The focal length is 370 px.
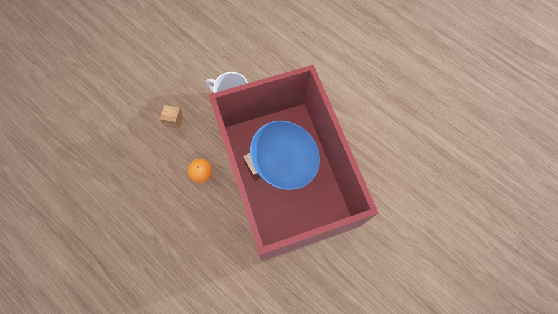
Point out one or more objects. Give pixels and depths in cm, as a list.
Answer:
- cube (171, 116): 96.7 cm
- bowl (284, 155): 92.5 cm

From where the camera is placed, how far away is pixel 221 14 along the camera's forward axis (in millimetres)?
1137

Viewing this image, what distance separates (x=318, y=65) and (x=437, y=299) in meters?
0.69

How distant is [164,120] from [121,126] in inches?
5.34

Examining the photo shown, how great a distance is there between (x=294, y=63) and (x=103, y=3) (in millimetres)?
629

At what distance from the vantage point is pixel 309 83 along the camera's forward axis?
3.028 feet

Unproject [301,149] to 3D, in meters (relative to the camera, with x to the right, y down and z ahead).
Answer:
(0.056, -0.020, 0.934)

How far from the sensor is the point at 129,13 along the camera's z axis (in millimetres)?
1132

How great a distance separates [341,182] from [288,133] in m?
0.18

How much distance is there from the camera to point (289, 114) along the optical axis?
1.02 meters

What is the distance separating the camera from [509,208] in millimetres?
944

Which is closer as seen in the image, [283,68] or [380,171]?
[380,171]

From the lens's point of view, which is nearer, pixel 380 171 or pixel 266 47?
pixel 380 171

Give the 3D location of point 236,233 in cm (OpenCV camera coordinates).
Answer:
(-10.6, 19.0, 90.9)

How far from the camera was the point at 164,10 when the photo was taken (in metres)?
1.14

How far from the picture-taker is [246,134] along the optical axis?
1.00 m

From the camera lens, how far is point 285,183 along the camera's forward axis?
34.87 inches

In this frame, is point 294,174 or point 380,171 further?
point 380,171
